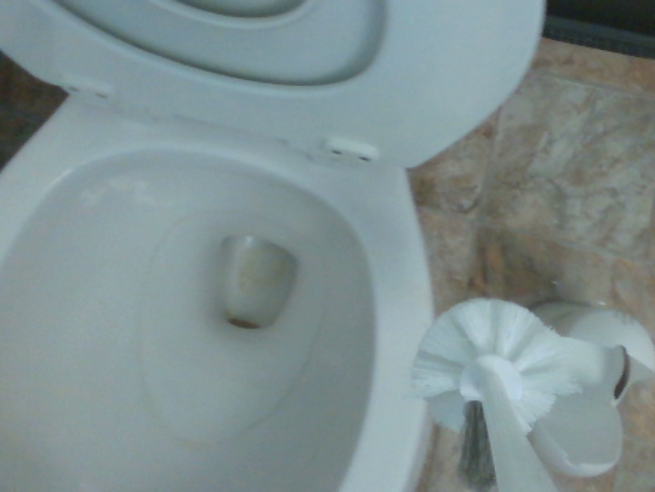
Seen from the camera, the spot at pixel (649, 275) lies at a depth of 98.5cm.
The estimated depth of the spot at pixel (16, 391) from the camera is 68.7cm.
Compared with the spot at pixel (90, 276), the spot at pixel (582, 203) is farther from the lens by 28.3cm.
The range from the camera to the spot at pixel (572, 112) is 101.0cm.
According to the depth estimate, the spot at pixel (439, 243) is 100.0cm from the camera.
